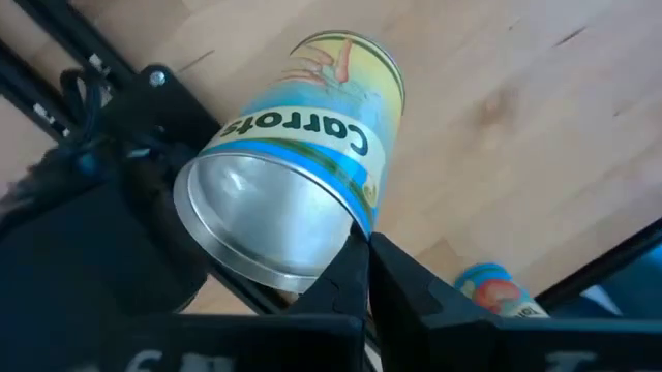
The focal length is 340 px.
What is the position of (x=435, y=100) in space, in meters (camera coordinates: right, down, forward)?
(0.086, -0.074, 0.281)

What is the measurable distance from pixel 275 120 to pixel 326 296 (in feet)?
0.208

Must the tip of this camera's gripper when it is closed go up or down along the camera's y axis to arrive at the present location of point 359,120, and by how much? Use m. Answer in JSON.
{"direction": "up", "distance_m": 0.044}

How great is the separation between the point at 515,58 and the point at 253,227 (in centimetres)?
26.0

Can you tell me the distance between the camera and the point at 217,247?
13.2cm

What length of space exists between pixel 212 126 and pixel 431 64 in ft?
0.585

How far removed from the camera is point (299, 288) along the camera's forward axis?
13.7 centimetres

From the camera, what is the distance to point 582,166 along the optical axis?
0.320 meters

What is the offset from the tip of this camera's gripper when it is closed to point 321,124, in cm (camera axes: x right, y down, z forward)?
(-1.4, -4.0, 0.0)

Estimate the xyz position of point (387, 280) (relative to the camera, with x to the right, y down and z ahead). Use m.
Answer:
(0.013, 0.021, 0.078)

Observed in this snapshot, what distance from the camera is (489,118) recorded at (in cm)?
29.1

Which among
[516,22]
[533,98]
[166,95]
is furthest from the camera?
[533,98]

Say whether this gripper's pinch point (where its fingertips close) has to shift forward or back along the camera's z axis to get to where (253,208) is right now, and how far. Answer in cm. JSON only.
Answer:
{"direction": "forward", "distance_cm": 2.5}

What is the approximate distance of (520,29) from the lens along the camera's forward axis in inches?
10.48

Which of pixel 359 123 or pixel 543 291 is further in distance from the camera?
pixel 543 291

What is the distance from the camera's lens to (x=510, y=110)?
0.953 feet

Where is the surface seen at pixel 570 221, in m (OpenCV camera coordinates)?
(0.245, 0.034, 0.343)

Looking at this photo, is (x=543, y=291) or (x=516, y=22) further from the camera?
(x=543, y=291)

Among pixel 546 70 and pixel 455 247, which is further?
pixel 455 247

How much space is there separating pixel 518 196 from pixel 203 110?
0.965ft

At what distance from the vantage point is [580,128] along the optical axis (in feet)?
0.998

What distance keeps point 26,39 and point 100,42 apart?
0.054 metres

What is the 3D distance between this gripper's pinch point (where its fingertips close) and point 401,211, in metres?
0.214

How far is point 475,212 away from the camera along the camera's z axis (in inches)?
12.84

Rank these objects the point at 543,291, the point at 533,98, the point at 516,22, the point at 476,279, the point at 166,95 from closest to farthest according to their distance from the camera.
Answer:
1. the point at 166,95
2. the point at 516,22
3. the point at 533,98
4. the point at 476,279
5. the point at 543,291

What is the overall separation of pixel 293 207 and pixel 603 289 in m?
0.412

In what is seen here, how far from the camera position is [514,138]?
11.86 inches
